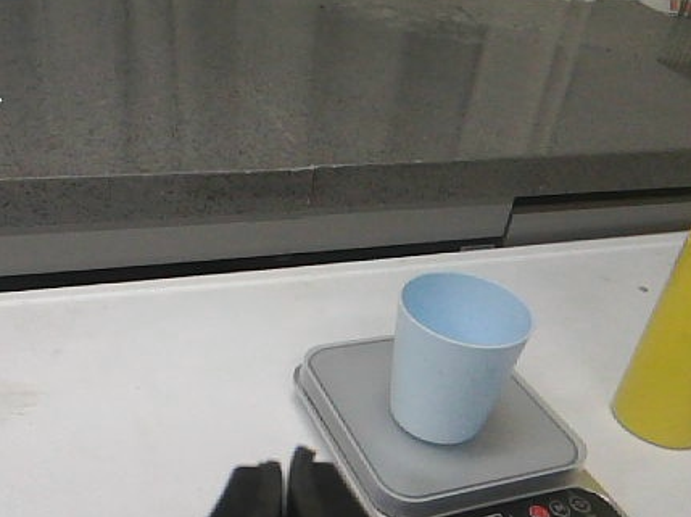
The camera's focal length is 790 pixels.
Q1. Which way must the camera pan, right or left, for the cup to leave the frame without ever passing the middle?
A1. left

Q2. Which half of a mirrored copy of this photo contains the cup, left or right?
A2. left

